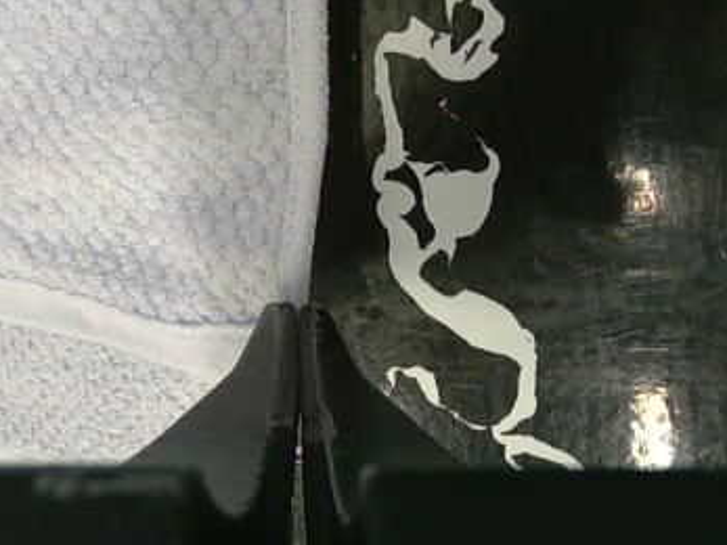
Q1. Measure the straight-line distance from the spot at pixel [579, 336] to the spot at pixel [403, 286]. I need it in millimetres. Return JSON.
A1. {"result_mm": 35}

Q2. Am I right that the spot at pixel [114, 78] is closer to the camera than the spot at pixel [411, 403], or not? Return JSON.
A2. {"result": true}

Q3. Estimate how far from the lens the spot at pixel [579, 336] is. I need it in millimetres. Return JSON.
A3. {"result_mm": 160}

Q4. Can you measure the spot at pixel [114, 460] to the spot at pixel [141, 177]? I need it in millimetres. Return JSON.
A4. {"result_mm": 84}

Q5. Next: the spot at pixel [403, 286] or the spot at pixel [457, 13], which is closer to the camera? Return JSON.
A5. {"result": "spot at pixel [457, 13]"}

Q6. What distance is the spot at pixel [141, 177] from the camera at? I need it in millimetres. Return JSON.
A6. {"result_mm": 153}

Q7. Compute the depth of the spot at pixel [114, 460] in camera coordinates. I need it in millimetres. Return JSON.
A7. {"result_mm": 202}

